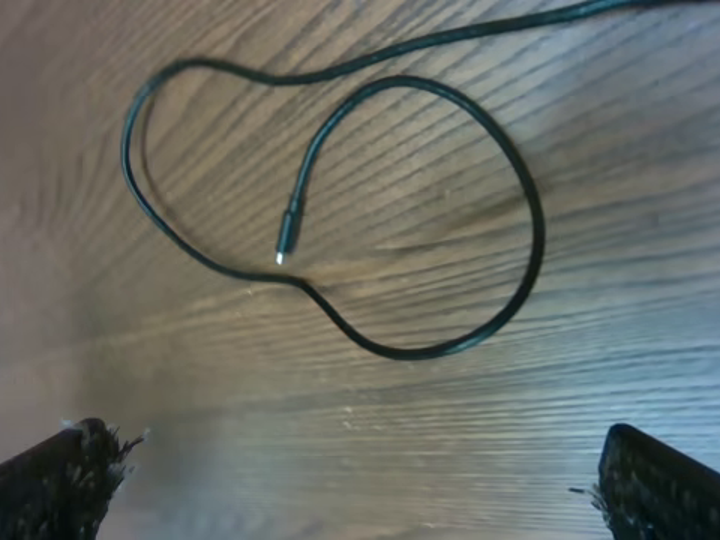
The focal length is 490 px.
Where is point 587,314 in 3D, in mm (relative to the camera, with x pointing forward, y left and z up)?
(198, -94, -18)

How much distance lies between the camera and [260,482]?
34.1cm

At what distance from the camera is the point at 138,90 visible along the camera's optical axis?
277 millimetres

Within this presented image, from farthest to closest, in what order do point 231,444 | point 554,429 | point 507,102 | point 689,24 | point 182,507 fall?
point 182,507
point 231,444
point 554,429
point 507,102
point 689,24

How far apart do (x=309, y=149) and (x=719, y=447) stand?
0.22 meters

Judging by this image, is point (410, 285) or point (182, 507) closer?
point (410, 285)

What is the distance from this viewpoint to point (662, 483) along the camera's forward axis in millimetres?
76

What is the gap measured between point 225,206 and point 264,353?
9.1 cm

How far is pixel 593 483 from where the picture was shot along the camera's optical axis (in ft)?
0.72

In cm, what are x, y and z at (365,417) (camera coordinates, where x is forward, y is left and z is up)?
(27.5, -0.3, -8.3)

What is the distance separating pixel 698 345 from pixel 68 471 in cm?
20.4

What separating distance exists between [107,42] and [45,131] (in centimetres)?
9.4

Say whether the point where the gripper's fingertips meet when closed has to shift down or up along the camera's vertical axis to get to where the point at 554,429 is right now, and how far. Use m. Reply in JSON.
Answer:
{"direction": "down", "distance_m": 0.039}

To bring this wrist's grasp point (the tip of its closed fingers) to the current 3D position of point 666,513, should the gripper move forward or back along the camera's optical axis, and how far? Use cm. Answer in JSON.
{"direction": "back", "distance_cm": 1.9}

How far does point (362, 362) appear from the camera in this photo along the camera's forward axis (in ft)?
0.86

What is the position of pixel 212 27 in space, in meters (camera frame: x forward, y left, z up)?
(0.242, 0.074, 0.121)

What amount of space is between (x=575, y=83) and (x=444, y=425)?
0.556 feet

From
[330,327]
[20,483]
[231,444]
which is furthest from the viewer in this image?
[231,444]

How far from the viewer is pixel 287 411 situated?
304 millimetres

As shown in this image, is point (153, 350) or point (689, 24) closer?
point (689, 24)

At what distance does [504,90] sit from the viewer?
0.614 feet

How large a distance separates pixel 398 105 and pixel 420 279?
79 millimetres

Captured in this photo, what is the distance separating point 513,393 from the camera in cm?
22.6

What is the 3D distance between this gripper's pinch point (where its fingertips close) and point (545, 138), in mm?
142

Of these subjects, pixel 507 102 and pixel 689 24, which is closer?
pixel 689 24

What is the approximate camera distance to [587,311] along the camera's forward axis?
0.20 m

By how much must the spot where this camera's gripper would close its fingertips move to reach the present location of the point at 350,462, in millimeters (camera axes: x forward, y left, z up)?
(197, 7, -81)
